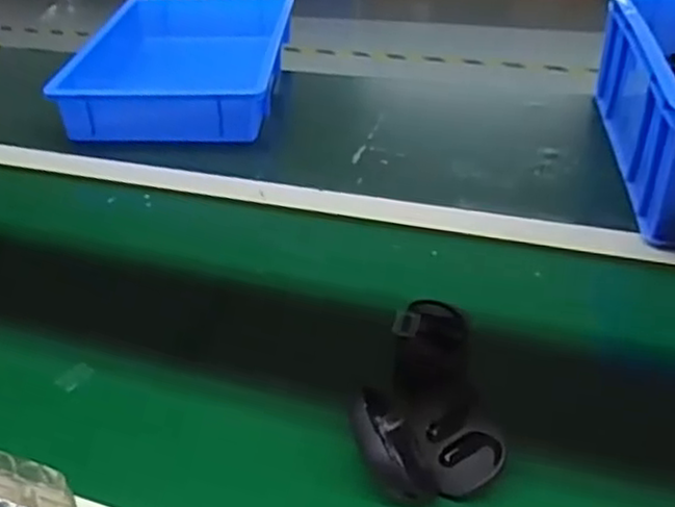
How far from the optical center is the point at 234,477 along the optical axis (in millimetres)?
581

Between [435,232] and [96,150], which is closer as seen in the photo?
[435,232]

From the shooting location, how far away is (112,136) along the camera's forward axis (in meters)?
0.904

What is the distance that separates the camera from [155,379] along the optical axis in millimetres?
613

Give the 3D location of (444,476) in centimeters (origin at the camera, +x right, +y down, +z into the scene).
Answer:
(7.2, 15.4, 52.0)

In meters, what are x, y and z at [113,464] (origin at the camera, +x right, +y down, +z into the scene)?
(-0.173, 0.164, 0.549)

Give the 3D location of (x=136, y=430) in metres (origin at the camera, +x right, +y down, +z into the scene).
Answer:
(-0.162, 0.142, 0.572)

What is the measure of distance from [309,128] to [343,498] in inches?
34.40

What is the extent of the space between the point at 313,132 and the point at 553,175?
578 mm

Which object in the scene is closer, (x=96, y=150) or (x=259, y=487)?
(x=259, y=487)

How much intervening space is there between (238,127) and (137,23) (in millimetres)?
398

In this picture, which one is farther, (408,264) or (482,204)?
(482,204)

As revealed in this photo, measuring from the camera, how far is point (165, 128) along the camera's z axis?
2.938 feet

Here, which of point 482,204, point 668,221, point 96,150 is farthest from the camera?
point 96,150

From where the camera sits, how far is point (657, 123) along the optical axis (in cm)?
73.3

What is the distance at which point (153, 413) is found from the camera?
0.585m

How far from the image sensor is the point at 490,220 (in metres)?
0.774

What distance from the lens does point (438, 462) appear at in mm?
531

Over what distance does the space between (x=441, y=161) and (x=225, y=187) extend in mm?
251

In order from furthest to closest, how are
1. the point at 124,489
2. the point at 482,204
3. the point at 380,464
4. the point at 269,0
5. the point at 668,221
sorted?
1. the point at 269,0
2. the point at 482,204
3. the point at 668,221
4. the point at 124,489
5. the point at 380,464

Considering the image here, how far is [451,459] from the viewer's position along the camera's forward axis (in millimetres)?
532

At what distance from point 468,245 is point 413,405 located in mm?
242

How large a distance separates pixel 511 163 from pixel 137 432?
1.705 feet
